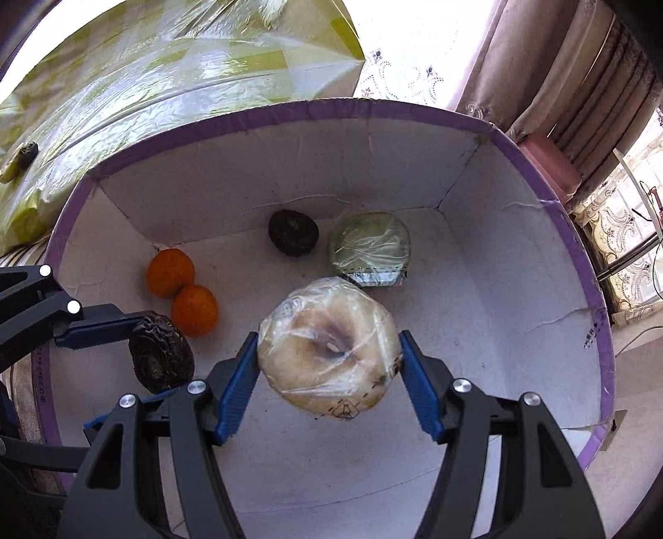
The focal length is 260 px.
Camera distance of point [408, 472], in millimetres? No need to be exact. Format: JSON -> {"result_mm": 147}
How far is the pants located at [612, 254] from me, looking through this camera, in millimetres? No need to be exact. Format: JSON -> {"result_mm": null}
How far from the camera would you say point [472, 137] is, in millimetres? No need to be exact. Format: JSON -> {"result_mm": 155}
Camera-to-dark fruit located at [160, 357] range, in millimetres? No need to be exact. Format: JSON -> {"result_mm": 90}
